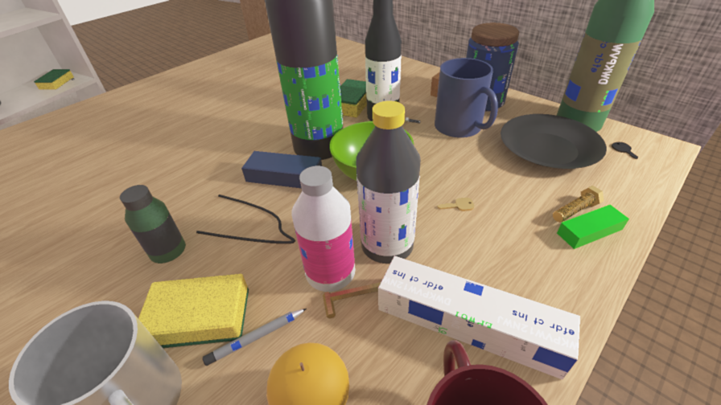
Okay, the surface at (636, 46) versus the hex key located at (344, 295): which one's closer to the camera?
A: the surface at (636, 46)
B: the hex key located at (344, 295)
B
In terms of distance from the camera, does the surface at (166, 235) exceed the pen located at (250, 337)?
A: No
B: Yes
B
Which of these two is further from the camera: the box located at (482, 317), the surface at (162, 131)?
A: the box located at (482, 317)
B: the surface at (162, 131)
B
Tell me which of the bottle located at (323, 231) and the surface at (708, 282) sits nearer to the lens.
A: the bottle located at (323, 231)
B: the surface at (708, 282)
A
What is the distance between the camera and the surface at (620, 51)?
A: 83 centimeters
B: 55 centimeters
C: 37 centimeters
B
What's the range from the camera to the surface at (23, 218)?
A: 55 centimeters
B: 28 centimeters
A
Say the depth of the surface at (146, 222).
A: 43 centimeters
B: 26 centimeters
A
Between the bottle located at (323, 231) and the box located at (482, 317), what's the distance?
A: 9 centimeters
B: 17 centimeters
C: 64 centimeters
D: 33 centimeters
B
